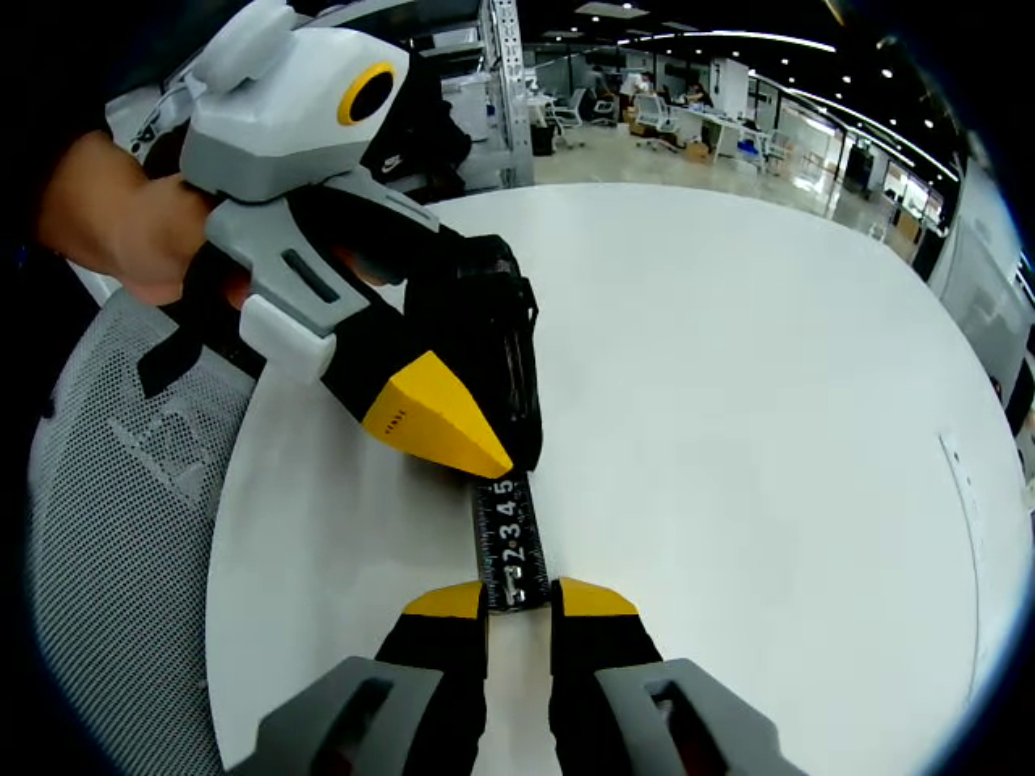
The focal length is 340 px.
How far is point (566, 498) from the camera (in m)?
0.143
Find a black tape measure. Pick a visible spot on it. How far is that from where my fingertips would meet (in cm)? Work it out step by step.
Where the fingertips would meet: pixel (532, 567), depth ≈ 12.5 cm
Black tape measure: pixel (515, 577), depth ≈ 10.7 cm
Ahead = object depth - fingertip depth = 10.7 - 12.5 = -1.8 cm
Right of the fingertips ≈ -0.6 cm
Down from the fingertips ≈ -0.5 cm
Straight-line distance = √(ahead² + right² + down²) = √((-1.8)² + (-0.6)² + (-0.5)²) = 2.0 cm
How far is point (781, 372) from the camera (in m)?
0.166
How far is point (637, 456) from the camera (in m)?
0.150
